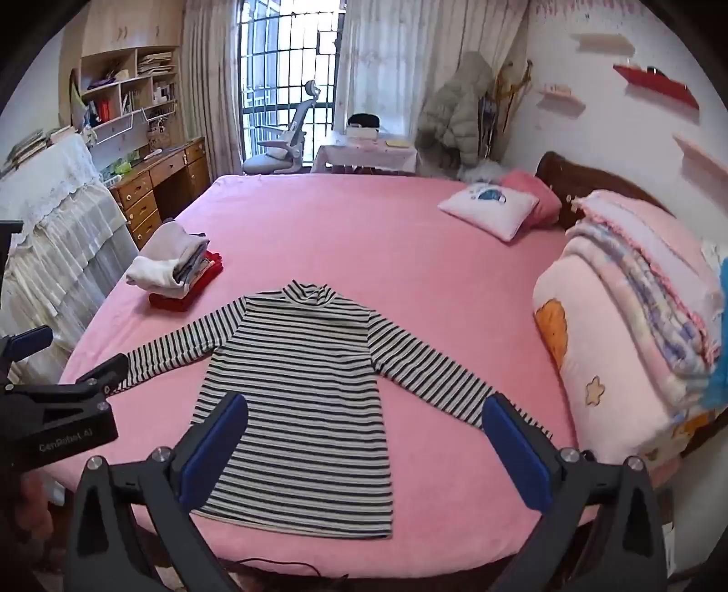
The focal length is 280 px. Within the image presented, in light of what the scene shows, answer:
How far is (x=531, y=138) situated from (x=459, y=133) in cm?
72.2

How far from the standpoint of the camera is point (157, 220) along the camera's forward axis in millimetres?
1524

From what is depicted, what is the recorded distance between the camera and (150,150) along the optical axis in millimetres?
1536

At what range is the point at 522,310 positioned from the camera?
0.58 metres

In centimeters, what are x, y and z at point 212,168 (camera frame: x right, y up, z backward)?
(-143.6, 136.9, -209.9)

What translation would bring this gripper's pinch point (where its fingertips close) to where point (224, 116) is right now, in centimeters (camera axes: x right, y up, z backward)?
(-126.0, 180.5, -168.3)

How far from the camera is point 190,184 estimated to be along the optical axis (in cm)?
183.5

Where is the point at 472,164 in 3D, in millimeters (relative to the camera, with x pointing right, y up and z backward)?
(793, 1090, -1728)

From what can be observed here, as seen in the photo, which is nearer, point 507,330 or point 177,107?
point 507,330

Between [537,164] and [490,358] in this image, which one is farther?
[537,164]

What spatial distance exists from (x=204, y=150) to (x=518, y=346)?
282.3cm

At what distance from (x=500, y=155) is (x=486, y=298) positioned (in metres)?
2.15

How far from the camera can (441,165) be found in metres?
1.93

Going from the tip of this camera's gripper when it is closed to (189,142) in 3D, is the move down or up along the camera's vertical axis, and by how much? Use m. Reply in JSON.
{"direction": "up", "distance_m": 1.501}

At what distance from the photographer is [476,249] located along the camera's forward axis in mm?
743

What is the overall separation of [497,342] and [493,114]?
2280 millimetres

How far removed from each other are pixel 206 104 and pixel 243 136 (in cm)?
53.6

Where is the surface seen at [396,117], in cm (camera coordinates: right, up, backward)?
(27.9, 170.5, -199.5)

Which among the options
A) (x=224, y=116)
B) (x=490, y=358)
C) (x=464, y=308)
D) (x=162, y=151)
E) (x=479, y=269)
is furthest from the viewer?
(x=224, y=116)

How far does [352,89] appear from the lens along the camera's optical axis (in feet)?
5.96

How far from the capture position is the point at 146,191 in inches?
53.32

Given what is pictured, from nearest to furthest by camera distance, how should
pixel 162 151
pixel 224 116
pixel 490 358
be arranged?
pixel 490 358
pixel 162 151
pixel 224 116

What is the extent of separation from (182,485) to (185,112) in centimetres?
293.4

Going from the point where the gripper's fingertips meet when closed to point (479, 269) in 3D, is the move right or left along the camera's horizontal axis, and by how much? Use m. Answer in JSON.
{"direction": "right", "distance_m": 0.300}

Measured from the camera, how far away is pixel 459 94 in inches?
56.26

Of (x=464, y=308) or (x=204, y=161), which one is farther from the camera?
(x=204, y=161)

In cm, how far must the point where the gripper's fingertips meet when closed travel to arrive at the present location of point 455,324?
44.8
